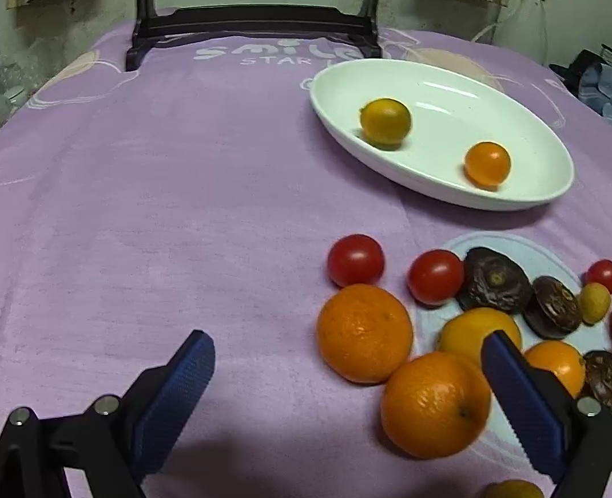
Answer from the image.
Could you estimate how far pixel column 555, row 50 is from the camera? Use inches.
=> About 39 in from the camera.
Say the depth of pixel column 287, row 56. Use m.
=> About 0.40 m.
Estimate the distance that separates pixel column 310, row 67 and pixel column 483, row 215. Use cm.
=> It comes to 27 cm.
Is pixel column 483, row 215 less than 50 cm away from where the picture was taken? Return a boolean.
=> True
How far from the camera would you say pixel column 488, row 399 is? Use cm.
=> Estimated at 11 cm.
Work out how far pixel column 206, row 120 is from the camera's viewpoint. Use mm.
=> 289 mm, roughly.
